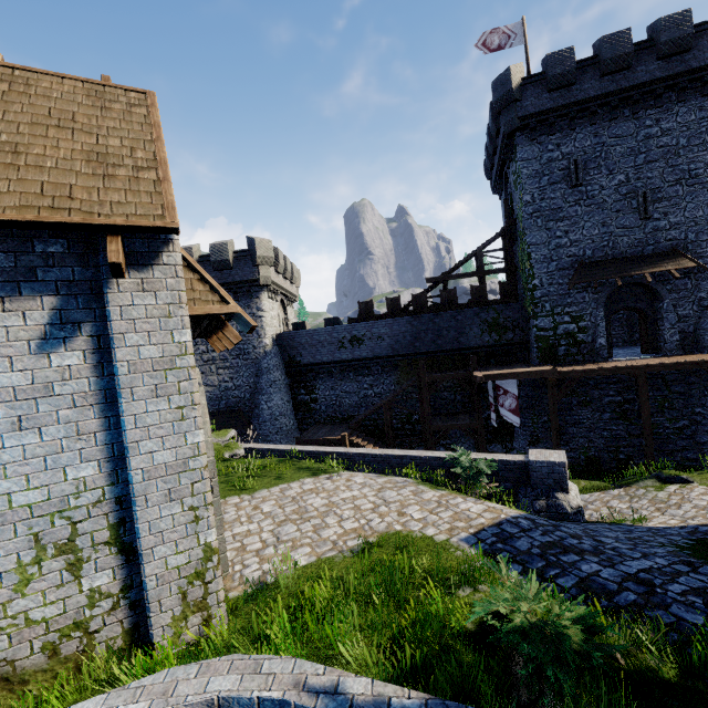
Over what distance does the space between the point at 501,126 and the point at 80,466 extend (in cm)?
2696

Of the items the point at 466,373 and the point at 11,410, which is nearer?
the point at 11,410

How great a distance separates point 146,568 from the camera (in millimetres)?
4863

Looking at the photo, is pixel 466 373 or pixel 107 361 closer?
pixel 107 361

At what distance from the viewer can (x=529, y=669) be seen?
143 inches

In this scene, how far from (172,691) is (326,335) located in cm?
2303

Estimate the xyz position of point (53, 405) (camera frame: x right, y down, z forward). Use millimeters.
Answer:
(-3917, 671, 4617)

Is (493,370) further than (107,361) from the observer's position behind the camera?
Yes

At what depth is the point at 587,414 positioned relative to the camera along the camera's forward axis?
20.0m

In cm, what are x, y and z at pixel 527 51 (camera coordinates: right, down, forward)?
(1048, -1831, 2142)

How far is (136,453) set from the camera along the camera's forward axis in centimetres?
484

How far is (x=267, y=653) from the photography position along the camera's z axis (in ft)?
14.6

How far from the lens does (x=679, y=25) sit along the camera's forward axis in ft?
57.5

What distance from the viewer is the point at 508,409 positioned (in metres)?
19.5

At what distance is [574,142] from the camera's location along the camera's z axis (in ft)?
65.6

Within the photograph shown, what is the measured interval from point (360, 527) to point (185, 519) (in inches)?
161

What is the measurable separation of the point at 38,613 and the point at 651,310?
26746 millimetres

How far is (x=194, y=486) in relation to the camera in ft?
16.9

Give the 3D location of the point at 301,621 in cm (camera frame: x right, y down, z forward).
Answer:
(-79, 401, 532)

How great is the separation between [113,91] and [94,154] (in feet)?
6.74

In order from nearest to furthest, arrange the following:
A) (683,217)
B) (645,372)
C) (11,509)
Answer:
(11,509) → (645,372) → (683,217)

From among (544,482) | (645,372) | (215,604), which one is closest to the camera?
(215,604)

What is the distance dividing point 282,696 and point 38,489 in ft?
12.7
